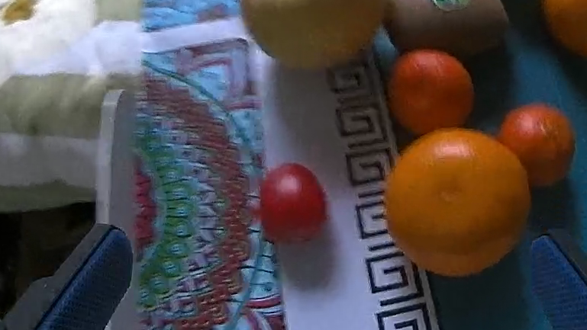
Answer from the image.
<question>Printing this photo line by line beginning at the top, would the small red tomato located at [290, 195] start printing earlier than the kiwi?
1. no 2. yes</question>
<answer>1</answer>
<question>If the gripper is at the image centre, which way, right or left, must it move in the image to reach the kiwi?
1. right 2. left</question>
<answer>1</answer>
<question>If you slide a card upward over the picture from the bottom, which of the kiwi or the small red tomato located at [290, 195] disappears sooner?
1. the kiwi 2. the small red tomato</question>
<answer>2</answer>
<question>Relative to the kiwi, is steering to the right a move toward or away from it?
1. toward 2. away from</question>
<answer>1</answer>
